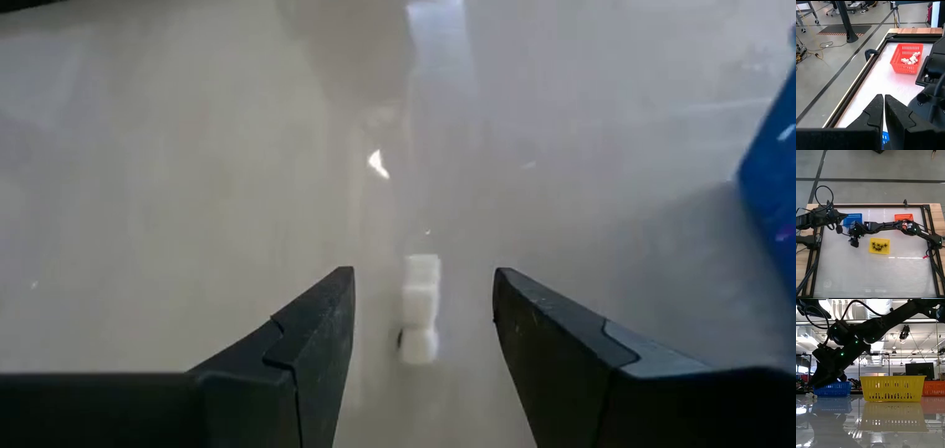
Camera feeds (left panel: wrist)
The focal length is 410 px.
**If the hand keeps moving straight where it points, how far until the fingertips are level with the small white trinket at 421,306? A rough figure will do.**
~3cm.

